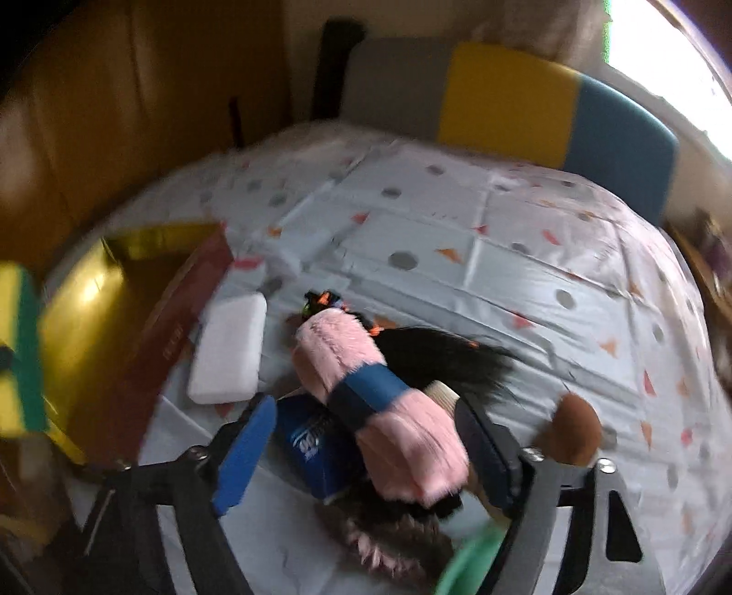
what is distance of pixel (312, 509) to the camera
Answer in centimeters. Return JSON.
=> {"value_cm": 14.9}
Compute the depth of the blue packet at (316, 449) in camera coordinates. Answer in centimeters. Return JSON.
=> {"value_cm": 15.2}
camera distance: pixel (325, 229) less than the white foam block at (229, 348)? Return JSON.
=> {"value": false}
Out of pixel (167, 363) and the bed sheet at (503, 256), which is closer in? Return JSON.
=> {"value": "pixel (167, 363)"}
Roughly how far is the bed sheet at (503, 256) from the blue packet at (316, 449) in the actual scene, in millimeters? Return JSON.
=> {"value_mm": 300}
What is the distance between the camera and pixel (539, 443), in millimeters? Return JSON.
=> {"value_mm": 176}
